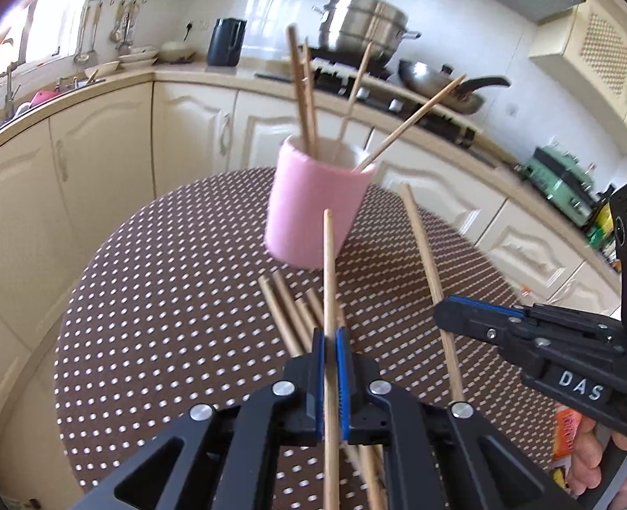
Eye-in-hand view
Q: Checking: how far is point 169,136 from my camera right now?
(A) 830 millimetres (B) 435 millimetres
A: A
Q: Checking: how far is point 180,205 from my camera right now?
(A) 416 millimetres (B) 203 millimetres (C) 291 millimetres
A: C
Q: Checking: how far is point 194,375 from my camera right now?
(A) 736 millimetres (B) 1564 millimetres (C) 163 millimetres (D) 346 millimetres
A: C
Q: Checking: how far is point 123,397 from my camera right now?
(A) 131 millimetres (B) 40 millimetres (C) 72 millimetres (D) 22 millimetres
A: A
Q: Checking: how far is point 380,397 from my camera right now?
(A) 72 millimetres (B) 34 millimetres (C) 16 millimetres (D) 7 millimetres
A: A
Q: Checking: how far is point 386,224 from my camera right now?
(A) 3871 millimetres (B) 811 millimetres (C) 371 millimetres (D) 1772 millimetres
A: C
